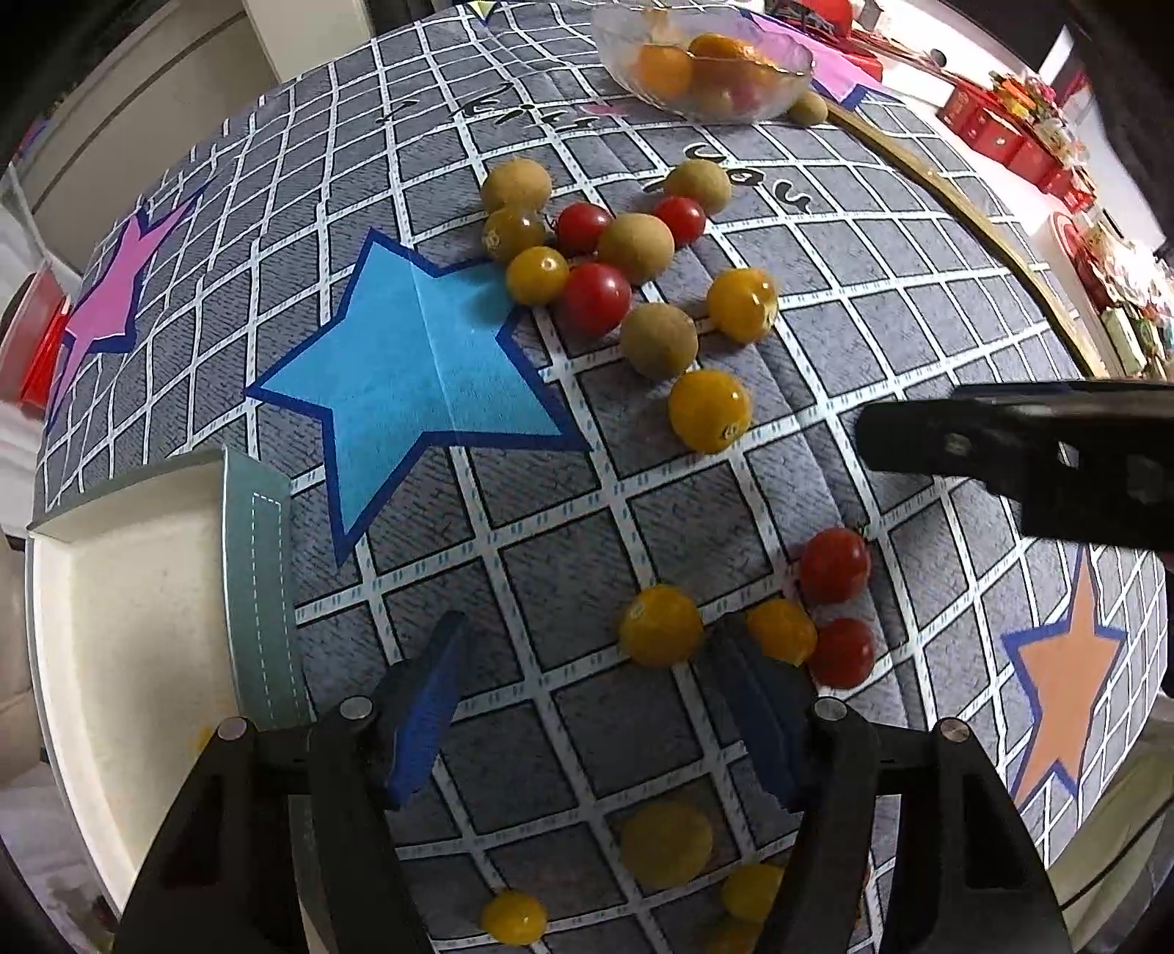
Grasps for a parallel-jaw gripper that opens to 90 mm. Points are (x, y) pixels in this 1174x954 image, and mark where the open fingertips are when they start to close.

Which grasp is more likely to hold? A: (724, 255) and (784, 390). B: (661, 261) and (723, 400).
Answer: A

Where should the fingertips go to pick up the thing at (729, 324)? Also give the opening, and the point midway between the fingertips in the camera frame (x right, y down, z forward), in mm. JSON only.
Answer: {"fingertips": [[676, 288], [792, 349]], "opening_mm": 45, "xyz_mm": [49, -62, 140]}

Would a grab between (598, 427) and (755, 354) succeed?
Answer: No

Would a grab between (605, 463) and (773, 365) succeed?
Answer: Yes

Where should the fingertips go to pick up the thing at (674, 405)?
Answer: [[591, 346], [765, 438]]

